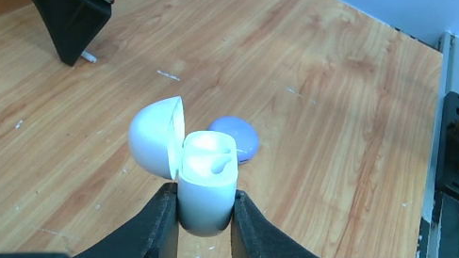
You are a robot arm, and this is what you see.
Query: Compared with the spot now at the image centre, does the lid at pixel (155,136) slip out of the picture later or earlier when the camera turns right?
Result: earlier
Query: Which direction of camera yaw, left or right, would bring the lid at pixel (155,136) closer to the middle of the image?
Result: left
